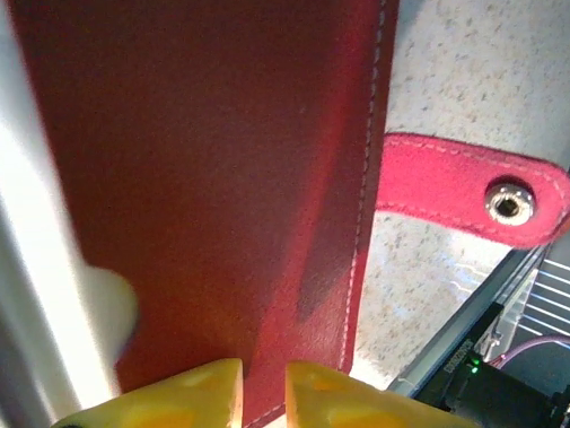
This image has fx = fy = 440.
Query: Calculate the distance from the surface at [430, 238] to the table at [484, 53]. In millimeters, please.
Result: About 83 millimeters.
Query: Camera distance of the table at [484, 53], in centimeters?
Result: Roughly 18.2 centimeters from the viewpoint.
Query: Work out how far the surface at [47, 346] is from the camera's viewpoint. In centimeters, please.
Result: Roughly 6.3 centimeters.
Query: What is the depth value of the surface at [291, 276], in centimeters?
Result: 9.2 centimeters or so.
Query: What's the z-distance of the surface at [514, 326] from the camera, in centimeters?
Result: Somewhere near 61.0 centimeters.
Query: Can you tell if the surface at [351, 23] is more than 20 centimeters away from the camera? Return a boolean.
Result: false
